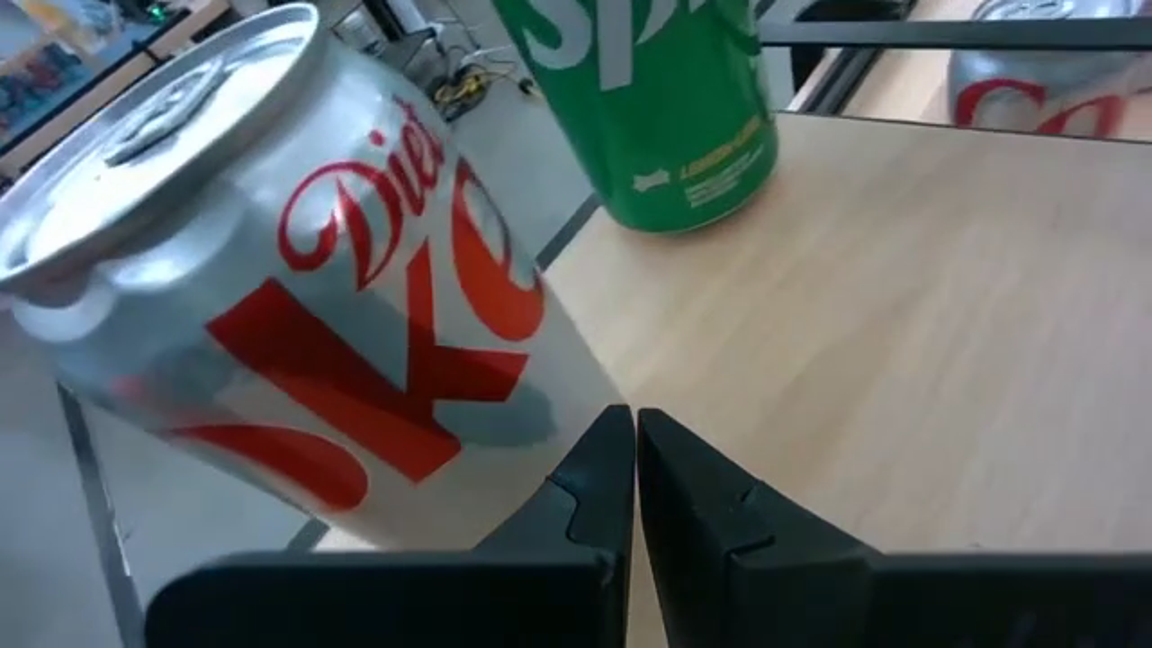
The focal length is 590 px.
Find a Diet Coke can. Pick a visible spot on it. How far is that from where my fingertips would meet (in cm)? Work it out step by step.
Where the fingertips would meet: at (635, 431), depth ≈ 11.0 cm
Diet Coke can: at (274, 285), depth ≈ 6.6 cm
Ahead = object depth - fingertip depth = 6.6 - 11.0 = -4.4 cm
Right of the fingertips ≈ -4.5 cm
Down from the fingertips ≈ -2.4 cm
Total distance = sqrt(ahead^2 + right^2 + down^2) = sqrt((-4.4)^2 + (-4.5)^2 + (-2.4)^2) = 6.7 cm
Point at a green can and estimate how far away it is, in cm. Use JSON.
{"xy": [645, 63], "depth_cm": 14.6}
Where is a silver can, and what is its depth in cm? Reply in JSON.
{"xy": [1053, 92], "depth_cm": 22.3}
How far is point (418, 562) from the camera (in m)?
0.035
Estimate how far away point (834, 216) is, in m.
0.178
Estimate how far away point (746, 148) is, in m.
0.176
